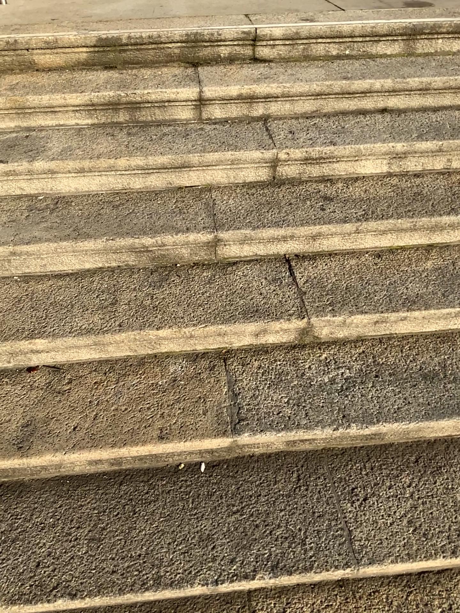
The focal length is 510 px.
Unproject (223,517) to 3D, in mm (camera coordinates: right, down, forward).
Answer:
(-16, 561, 1310)

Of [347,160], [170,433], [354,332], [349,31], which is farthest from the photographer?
[349,31]

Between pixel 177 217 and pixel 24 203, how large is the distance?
566 mm

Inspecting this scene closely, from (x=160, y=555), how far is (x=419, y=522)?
25.7 inches

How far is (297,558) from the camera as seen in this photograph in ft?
4.02

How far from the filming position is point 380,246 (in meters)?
1.77

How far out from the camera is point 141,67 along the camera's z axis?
2.19m

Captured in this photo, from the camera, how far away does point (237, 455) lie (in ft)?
4.75

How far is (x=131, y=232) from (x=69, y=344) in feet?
1.38

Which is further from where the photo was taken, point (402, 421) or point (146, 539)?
point (402, 421)

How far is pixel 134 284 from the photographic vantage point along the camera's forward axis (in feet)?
5.50

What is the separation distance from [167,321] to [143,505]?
0.52 meters

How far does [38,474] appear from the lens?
4.46 ft

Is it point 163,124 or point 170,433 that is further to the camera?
point 163,124

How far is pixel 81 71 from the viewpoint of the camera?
6.92ft

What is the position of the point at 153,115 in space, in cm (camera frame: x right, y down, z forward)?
(-30, -73, 201)

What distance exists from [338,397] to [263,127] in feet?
3.66

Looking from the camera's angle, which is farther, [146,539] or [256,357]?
[256,357]

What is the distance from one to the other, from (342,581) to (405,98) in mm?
1756

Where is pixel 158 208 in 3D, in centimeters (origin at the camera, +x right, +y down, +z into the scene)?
(-25, -32, 178)

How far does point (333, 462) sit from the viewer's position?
1440 mm

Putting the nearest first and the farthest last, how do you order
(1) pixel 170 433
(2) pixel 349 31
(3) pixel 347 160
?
(1) pixel 170 433 < (3) pixel 347 160 < (2) pixel 349 31

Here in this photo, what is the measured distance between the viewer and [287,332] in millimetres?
1549
